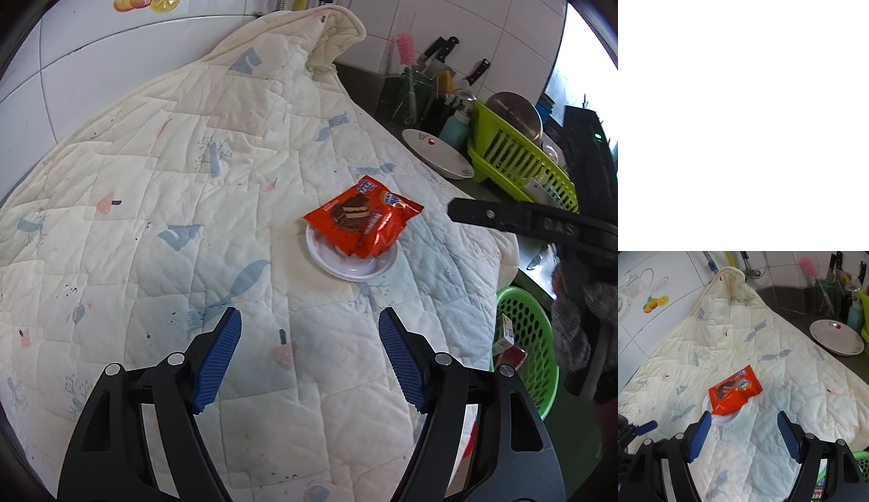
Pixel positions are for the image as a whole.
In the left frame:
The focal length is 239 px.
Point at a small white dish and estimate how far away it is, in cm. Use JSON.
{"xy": [348, 266], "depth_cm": 23.2}
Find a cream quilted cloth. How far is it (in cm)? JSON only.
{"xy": [193, 193], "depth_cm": 25.6}
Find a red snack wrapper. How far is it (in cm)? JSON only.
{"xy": [363, 224], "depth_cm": 23.1}
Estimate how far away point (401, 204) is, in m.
0.235
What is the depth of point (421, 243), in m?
0.278
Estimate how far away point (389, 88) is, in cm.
50.4
